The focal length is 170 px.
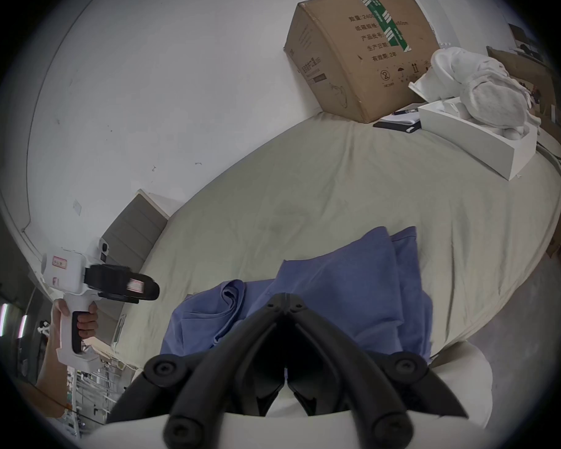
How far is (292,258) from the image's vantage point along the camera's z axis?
0.288 metres

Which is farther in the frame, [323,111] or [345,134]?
[323,111]

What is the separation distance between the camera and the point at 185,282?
42.6 centimetres

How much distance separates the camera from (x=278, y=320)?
3.18 inches

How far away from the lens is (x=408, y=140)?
0.316 meters

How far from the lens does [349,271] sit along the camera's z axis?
18.0 centimetres

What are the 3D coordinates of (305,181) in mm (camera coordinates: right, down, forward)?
(64, -110, 433)

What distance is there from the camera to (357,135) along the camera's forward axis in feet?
1.507

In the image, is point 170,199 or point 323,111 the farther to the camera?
point 170,199

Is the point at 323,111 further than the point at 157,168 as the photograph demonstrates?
No

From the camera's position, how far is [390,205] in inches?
9.63

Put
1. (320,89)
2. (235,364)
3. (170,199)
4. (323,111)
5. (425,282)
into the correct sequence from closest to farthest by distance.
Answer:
(235,364) → (425,282) → (320,89) → (323,111) → (170,199)

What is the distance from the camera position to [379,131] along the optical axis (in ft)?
1.348

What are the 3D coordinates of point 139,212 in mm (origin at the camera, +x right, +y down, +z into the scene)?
(-1111, -94, 1090)

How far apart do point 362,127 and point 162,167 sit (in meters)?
1.342

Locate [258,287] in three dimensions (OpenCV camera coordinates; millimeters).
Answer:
(-36, 101, 268)

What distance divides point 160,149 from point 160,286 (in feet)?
3.381

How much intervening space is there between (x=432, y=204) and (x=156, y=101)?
147.4cm

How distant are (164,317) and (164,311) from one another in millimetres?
24

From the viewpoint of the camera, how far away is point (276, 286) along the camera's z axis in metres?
0.236

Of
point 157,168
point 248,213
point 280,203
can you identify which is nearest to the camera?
point 280,203

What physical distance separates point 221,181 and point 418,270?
0.999m

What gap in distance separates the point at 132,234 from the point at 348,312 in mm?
1381
